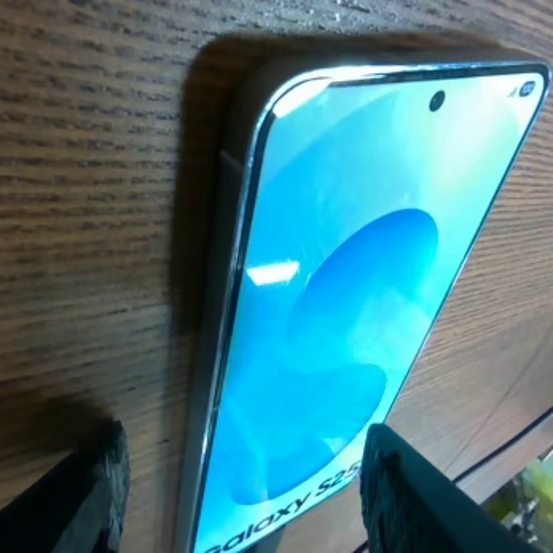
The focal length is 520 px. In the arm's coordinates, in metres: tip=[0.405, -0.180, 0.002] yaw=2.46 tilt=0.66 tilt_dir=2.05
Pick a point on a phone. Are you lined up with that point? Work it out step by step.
Phone: pixel (373, 141)
Where the gripper would land, going straight down: (227, 423)
Error right in the image ≈ 0.025 m
Error up in the image ≈ 0.054 m
Image right, in the arm's axes = (cos(yaw), sin(yaw)) = (cos(2.46), sin(2.46)) = (-0.777, 0.630)
Image up, in the arm's axes = (-sin(yaw), cos(yaw)) = (-0.630, -0.777)
Move = error right × image right + error up × image up = 0.025 × (-0.777, 0.630) + 0.054 × (-0.630, -0.777) = (-0.053, -0.026) m
New position = tip + move = (0.405, -0.180) + (-0.053, -0.026) = (0.352, -0.206) m
Distance to move = √((-0.053)² + (-0.026)²) = 0.059 m
Lined up (within 0.02 m)? 0.059 ≥ 0.02, so no
